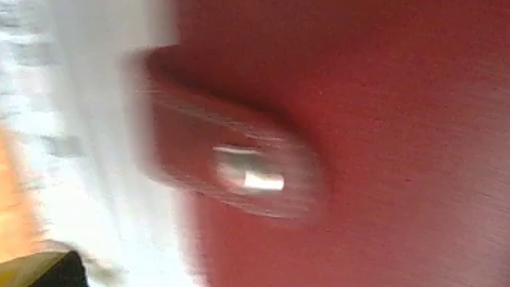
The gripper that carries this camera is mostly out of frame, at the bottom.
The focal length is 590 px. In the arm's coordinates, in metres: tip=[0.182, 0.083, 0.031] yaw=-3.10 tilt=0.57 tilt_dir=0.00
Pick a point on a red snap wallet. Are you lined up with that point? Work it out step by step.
Red snap wallet: pixel (394, 101)
Where the gripper would land: (348, 259)
Gap right in the picture ~ 0.007 m
Gap up in the picture ~ 0.032 m
Picture right, in the arm's axes = (cos(yaw), sin(yaw)) = (cos(-3.10), sin(-3.10)) = (-0.999, -0.042)
Picture up, in the arm's axes = (-sin(yaw), cos(yaw)) = (0.042, -0.999)
Move = gap right * picture right + gap up * picture up = 0.007 * (-0.999, -0.042) + 0.032 * (0.042, -0.999) = (-0.006, -0.032) m
New position = tip + move = (0.182, 0.083) + (-0.006, -0.032) = (0.176, 0.051) m
Distance to move = sqrt((-0.006)**2 + (-0.032)**2) = 0.033 m
Lined up (within 0.02 m)? 0.033 >= 0.02, so no
